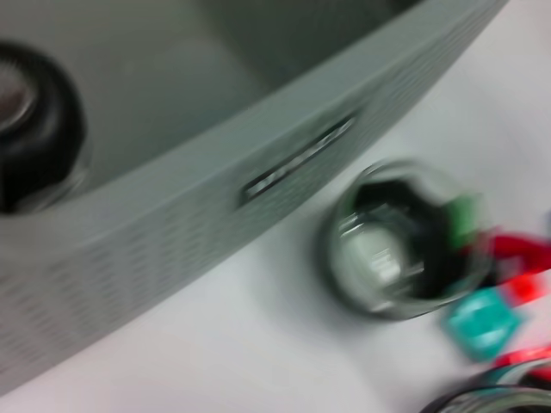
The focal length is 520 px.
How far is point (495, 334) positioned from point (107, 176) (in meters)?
0.22

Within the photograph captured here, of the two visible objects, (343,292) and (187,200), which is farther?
(343,292)

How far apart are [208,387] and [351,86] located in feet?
0.57

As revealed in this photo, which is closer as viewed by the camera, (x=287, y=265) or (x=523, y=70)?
(x=287, y=265)

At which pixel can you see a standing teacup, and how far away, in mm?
(396, 241), 295 mm

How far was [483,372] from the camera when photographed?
283 millimetres

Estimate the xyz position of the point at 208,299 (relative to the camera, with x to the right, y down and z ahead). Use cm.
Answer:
(-3.1, 4.6, 26.6)

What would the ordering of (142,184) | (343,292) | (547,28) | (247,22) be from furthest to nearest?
(547,28)
(247,22)
(343,292)
(142,184)

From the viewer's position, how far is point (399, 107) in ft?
0.87

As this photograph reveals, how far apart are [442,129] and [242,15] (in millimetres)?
143

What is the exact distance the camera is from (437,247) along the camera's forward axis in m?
0.28

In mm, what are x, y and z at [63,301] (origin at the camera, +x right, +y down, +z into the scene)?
(-60, 27, 154)

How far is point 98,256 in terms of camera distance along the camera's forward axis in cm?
13.8

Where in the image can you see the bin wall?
(172, 215)

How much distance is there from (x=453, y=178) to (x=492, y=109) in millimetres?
62

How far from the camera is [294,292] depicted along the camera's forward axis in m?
0.28

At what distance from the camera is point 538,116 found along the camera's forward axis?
1.152 ft

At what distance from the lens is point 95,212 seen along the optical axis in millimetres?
110

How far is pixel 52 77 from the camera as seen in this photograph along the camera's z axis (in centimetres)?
23.6
